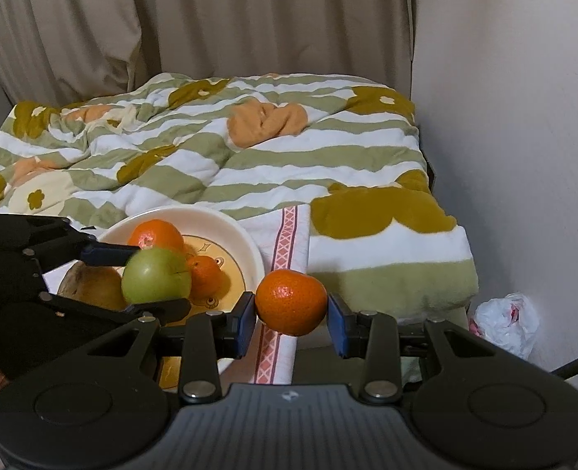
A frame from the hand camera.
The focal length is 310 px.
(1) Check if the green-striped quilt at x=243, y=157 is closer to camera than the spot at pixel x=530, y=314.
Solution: No.
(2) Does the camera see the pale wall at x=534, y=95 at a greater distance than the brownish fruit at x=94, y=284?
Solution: Yes.
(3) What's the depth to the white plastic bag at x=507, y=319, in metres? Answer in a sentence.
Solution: In this image, the depth of the white plastic bag at x=507, y=319 is roughly 0.466 metres.
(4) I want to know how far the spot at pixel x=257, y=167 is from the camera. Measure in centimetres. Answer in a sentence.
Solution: Relative to the camera, the spot at pixel x=257, y=167 sits at a depth of 71.7 centimetres.
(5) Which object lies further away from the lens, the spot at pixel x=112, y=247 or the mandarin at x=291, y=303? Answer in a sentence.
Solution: Of the spot at pixel x=112, y=247 and the mandarin at x=291, y=303, the one farther from the camera is the spot at pixel x=112, y=247.
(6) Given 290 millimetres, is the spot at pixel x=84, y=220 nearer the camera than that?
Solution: No.
